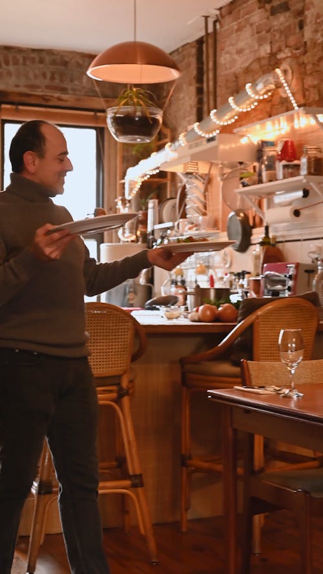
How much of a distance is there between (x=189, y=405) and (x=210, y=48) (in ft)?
15.8

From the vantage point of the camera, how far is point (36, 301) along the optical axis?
242cm

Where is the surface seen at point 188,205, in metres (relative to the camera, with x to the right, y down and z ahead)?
(0.26, -0.79, 7.86)

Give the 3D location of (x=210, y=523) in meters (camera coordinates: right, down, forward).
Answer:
(0.24, 1.17, 4.03)

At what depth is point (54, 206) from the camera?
256cm

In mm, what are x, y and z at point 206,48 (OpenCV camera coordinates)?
(429, -2276, 7785)

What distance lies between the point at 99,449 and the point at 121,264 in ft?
4.82

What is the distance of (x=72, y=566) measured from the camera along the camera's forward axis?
2.52m

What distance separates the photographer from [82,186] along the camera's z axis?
9.35 m

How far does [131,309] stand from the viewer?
6.61m

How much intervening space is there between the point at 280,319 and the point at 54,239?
5.62ft

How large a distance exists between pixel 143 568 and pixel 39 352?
1.39 metres

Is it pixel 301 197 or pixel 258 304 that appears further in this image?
pixel 301 197

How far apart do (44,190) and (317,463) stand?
170cm

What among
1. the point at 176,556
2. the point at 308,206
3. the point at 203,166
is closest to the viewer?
the point at 176,556

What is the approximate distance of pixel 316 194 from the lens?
5.65 meters

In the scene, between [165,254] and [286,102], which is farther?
[286,102]

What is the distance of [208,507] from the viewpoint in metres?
4.12

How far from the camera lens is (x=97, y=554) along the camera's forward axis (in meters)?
2.47

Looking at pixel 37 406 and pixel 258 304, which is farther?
pixel 258 304

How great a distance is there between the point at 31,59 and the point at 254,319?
19.7 feet

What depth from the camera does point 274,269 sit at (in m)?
5.49

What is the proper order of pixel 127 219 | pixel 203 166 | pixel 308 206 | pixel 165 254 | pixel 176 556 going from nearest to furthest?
pixel 127 219 < pixel 165 254 < pixel 176 556 < pixel 308 206 < pixel 203 166
